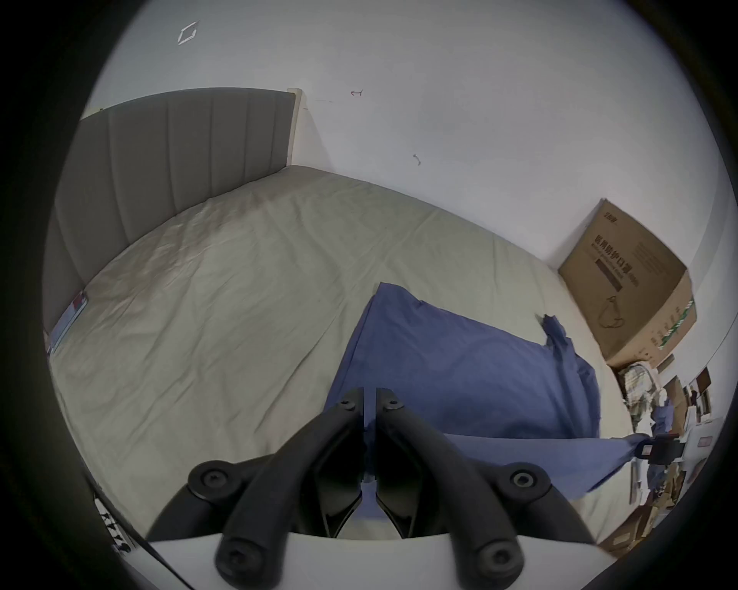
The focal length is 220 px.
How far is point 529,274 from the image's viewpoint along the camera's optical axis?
26.59 inches

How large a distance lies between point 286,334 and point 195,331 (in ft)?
0.452

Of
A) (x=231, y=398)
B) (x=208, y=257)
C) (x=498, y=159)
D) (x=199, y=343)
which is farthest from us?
(x=498, y=159)

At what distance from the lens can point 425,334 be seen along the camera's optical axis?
345 millimetres

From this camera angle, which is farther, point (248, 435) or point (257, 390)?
point (257, 390)

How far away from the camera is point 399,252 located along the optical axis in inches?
19.91

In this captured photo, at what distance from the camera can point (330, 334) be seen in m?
0.304

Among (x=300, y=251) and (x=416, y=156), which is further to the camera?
(x=416, y=156)

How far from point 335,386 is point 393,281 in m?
0.239

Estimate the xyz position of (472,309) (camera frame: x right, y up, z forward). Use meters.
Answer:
(0.219, -0.028, 0.429)

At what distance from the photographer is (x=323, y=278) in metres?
0.381

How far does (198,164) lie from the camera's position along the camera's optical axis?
0.420 meters

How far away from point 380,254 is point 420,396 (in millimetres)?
315

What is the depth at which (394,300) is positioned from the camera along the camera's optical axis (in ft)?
1.230

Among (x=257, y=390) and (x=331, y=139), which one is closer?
(x=257, y=390)

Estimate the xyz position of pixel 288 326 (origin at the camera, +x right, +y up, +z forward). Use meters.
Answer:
(-0.115, -0.044, 0.295)

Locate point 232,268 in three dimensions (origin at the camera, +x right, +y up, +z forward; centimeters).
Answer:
(-24.6, 5.0, 34.2)

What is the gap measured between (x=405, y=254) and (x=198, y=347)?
45.2cm

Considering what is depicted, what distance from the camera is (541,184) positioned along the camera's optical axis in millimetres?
675

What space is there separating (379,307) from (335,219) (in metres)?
0.311

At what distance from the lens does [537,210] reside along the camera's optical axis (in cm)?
75.6

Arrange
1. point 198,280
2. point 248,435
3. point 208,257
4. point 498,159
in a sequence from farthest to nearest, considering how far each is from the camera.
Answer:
point 498,159, point 208,257, point 198,280, point 248,435

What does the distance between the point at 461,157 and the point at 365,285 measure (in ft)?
2.479
